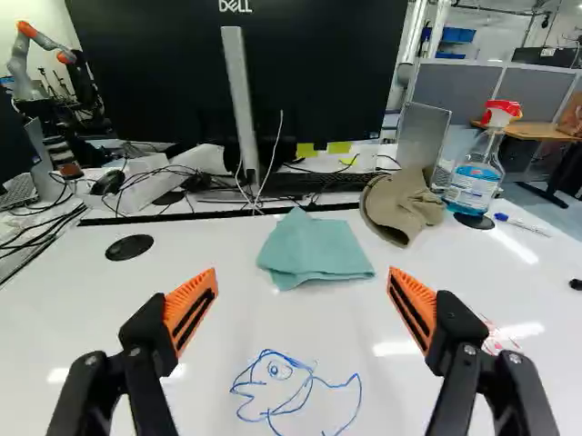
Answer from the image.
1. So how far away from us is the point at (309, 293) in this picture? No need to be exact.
Roughly 37 cm.
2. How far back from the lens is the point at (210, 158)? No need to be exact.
Roughly 70 cm.
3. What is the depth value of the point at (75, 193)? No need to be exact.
Roughly 63 cm.
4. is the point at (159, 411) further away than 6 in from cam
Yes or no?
No.
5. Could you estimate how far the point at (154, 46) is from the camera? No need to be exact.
Roughly 42 cm.
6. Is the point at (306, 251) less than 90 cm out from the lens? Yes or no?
Yes.
